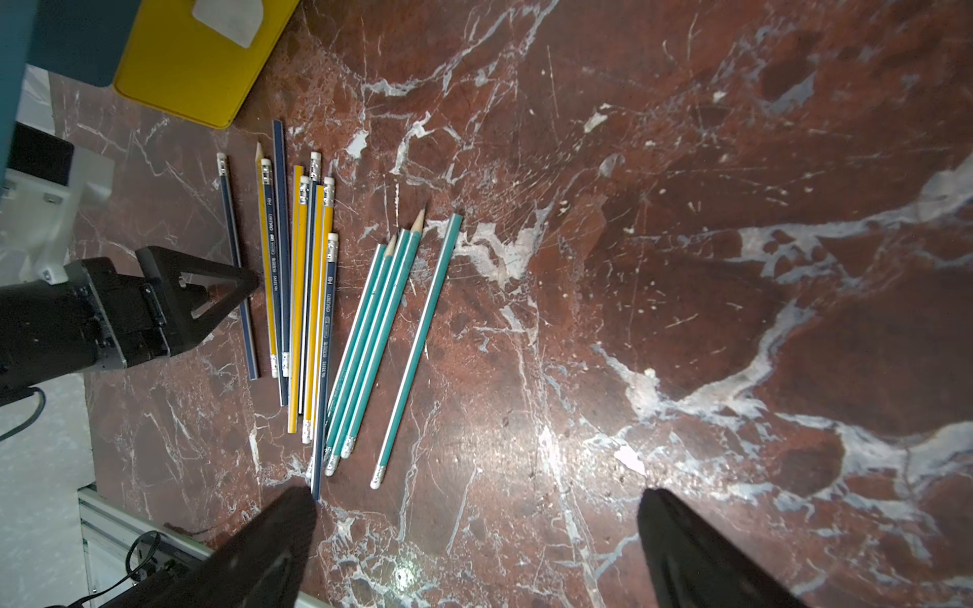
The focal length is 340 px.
How far does the camera sit from the teal pencils at x=379, y=338 in centimetres? Reply in plain English.

It's 23.4 cm away.

How far do I shift left or right to line up with the teal pencils at x=379, y=338 in centimetres? Reply in plain English.

Around 6.7 cm to the left.

